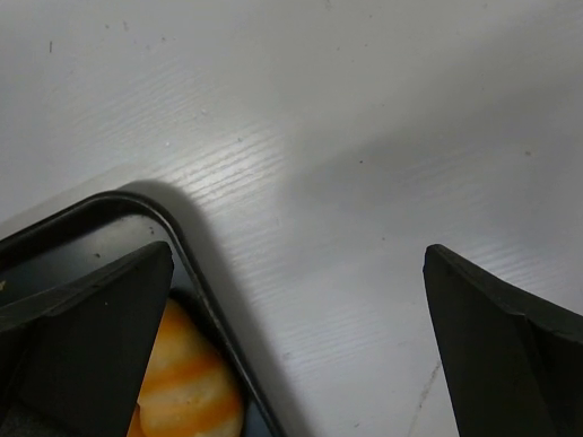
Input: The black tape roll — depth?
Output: I can't find the black tape roll in this picture.
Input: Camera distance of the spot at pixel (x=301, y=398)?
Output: 277 mm
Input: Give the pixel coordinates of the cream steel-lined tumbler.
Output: This photo doesn't show any cream steel-lined tumbler.
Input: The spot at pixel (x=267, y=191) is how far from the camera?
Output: 255 mm
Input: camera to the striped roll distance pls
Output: 247 mm
